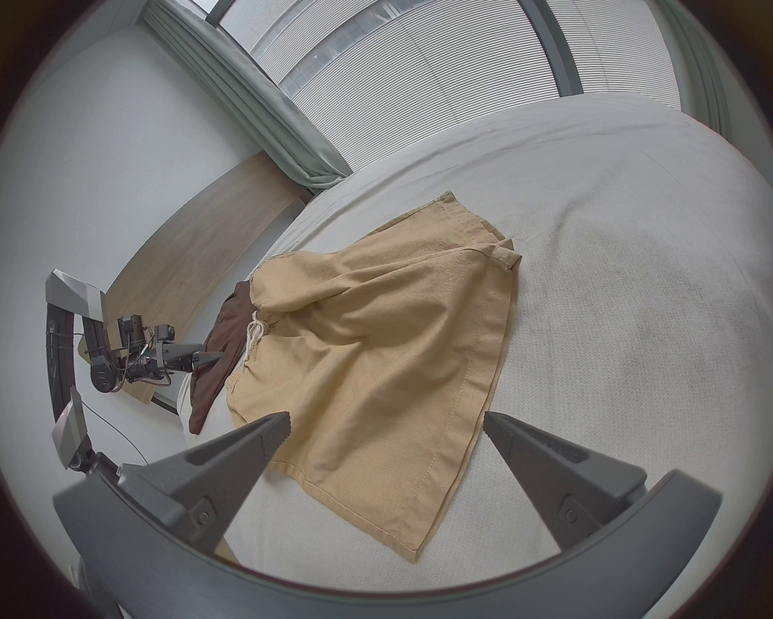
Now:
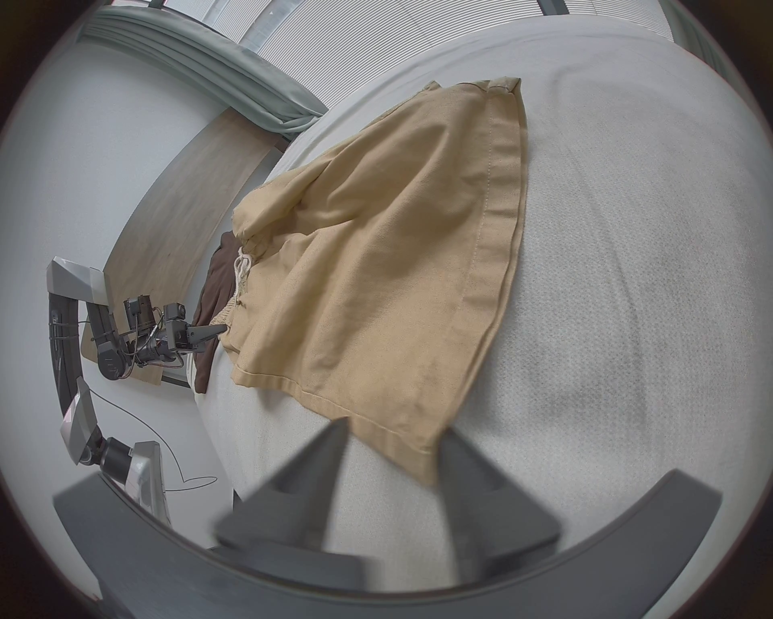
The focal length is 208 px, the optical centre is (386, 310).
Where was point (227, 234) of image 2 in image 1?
[242, 284]
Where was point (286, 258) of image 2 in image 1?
[297, 350]
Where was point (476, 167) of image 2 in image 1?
[466, 338]
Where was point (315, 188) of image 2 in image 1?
[332, 301]
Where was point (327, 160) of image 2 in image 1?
[347, 286]
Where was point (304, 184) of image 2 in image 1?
[323, 297]
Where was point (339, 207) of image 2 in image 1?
[351, 327]
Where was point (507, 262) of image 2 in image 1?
[471, 434]
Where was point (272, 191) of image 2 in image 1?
[291, 274]
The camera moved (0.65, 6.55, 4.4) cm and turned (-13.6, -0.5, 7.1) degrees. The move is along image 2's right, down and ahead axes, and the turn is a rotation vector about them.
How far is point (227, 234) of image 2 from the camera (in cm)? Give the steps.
Match in image 1: (242, 284)
Lens distortion: too large to triangulate
Estimated depth ≈ 48.5 cm
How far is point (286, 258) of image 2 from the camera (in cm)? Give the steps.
Match in image 1: (297, 350)
Lens distortion: too large to triangulate
Estimated depth ≈ 22.7 cm
